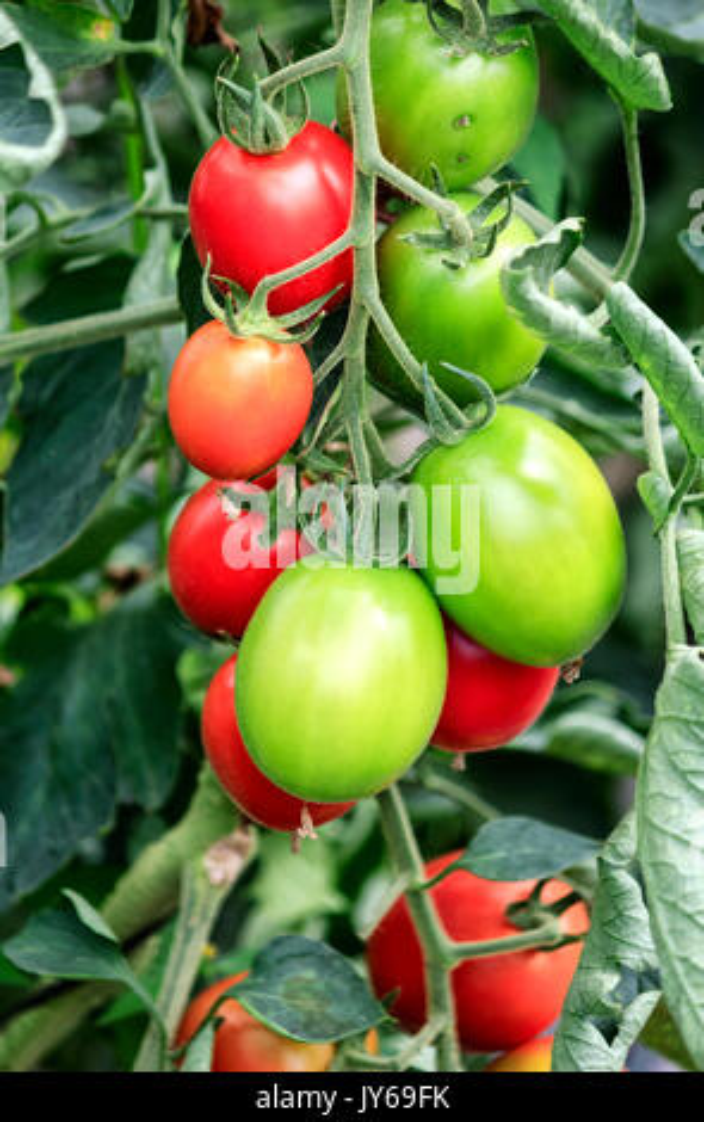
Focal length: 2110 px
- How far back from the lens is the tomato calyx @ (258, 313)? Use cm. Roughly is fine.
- 42 centimeters
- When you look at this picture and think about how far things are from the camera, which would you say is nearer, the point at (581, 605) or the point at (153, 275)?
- the point at (581, 605)
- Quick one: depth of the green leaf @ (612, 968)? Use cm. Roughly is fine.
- 43 centimeters
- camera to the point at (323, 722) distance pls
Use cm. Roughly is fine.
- 42 centimeters
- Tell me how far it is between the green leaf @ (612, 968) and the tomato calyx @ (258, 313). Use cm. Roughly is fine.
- 15 centimeters
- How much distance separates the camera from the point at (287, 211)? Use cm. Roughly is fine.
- 42 centimeters
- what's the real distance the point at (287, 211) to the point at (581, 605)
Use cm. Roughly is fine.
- 10 centimeters
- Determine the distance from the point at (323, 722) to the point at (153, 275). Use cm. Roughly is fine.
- 20 centimeters
